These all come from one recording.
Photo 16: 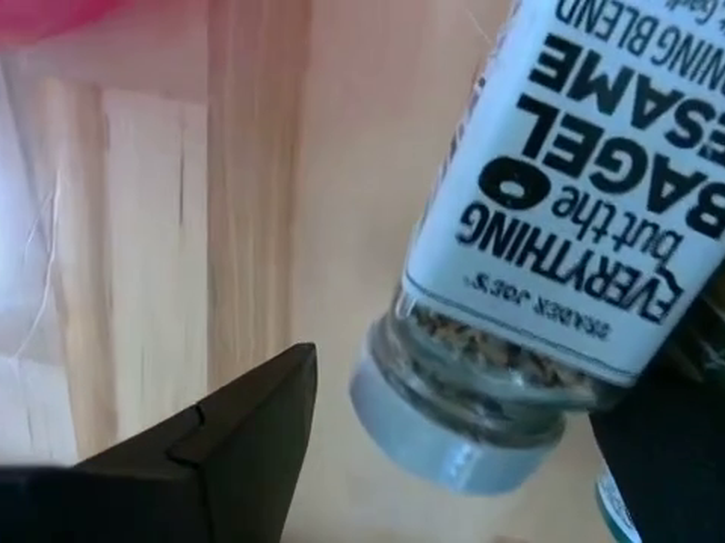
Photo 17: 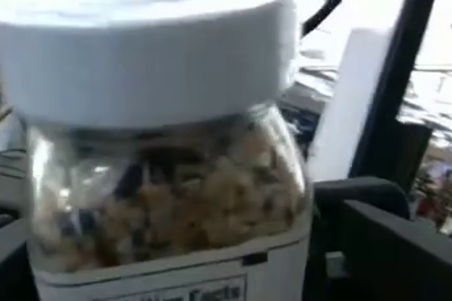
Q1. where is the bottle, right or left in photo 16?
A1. Right.

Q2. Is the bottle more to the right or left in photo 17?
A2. Left.

